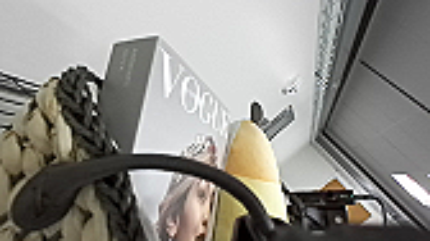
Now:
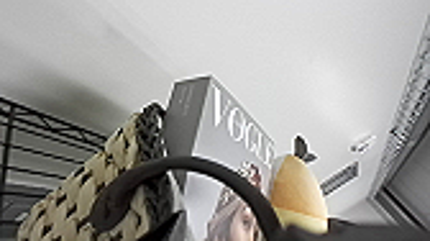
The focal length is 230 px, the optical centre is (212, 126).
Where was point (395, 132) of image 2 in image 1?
[320, 75]
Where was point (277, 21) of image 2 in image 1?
out of view
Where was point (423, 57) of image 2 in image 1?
[330, 1]
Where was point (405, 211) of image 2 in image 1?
[337, 147]
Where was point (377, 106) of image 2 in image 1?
[300, 49]
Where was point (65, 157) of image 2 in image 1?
out of view
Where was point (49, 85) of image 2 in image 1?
out of view
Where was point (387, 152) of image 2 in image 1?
[317, 95]
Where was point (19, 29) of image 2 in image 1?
out of view
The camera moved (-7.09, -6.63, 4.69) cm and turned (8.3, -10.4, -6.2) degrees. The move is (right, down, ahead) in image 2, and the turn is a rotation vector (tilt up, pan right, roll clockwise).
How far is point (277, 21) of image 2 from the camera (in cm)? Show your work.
Same point in image 1: out of view, so can't triangulate
Estimated depth ≈ 48.2 cm
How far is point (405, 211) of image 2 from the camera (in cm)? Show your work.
Same point in image 1: (337, 147)
Lens distortion: small
Without the rotation = (337, 147) rotated by (-8.3, 10.4, 6.2) degrees = (397, 205)
Shift in x = 397 − 405 = -8 px, too small to triangulate
Estimated depth ≈ 288.7 cm
